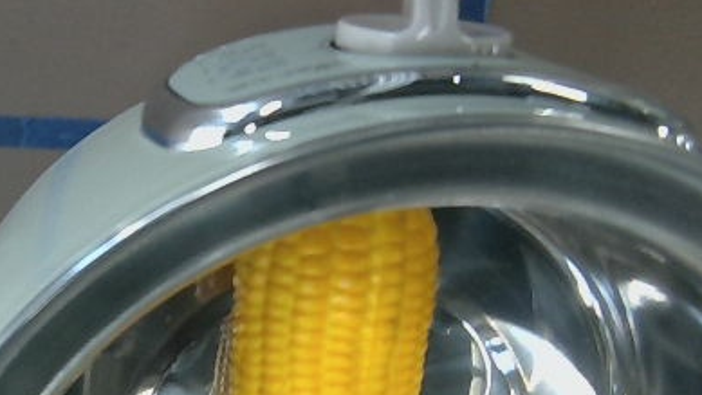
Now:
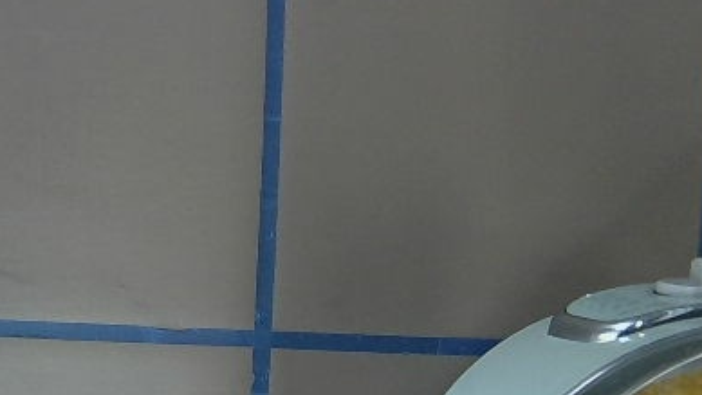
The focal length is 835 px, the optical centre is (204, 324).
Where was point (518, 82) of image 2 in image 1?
out of view
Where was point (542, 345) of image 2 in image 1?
[117, 148]
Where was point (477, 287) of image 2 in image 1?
[85, 27]
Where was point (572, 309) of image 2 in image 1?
[178, 77]
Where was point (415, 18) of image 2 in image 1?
out of view
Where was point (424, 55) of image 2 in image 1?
out of view
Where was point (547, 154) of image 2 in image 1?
out of view
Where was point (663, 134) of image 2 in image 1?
out of view
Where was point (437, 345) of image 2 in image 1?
[20, 132]
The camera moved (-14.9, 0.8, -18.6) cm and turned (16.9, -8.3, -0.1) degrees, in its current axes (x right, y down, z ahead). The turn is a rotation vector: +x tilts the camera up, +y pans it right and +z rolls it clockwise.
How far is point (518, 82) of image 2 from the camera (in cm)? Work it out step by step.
Same point in image 1: out of view, so can't triangulate
Depth by eye ≈ 45.5 cm
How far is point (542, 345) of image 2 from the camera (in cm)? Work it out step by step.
Same point in image 1: (117, 148)
Lens distortion: small
Without the rotation = (117, 148) rotated by (-16.9, 8.3, 0.1) degrees = (240, 398)
Parallax in x = 240 - 542 = -302 px
Pixels from centre = 240 - 204 = 36 px
Depth = (focal length * move right - pixels from centre * move ahead) / parallax = (835 * (-14.9) - 36 * (-18.6)) / (-302) = (-12441.5 - (-669.6)) / (-302) = -11771.9 / (-302) = 39.0 cm
